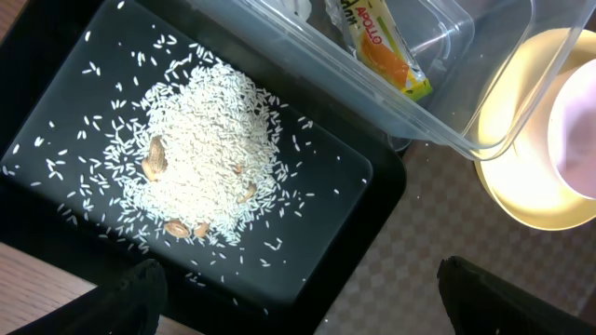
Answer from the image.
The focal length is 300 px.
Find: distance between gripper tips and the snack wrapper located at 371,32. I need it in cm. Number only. 21.0
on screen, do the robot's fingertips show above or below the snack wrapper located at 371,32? Below
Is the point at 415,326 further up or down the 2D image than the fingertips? Down
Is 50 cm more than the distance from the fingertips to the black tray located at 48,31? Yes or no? Yes
